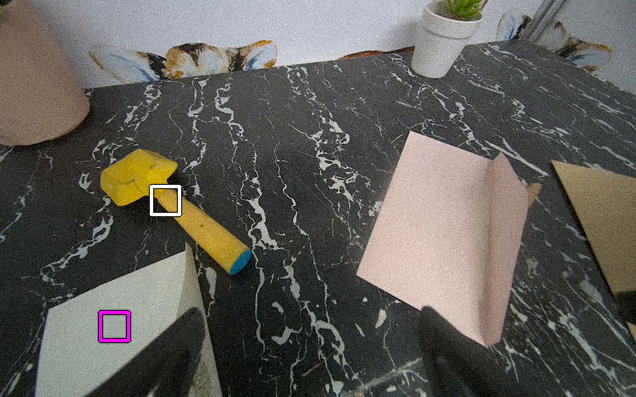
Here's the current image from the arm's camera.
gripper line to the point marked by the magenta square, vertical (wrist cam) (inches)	3.0 down
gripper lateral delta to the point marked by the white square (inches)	5.4 to the left
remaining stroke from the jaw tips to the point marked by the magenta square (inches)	1.9
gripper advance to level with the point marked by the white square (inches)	4.8
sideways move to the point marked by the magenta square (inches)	6.0 to the left
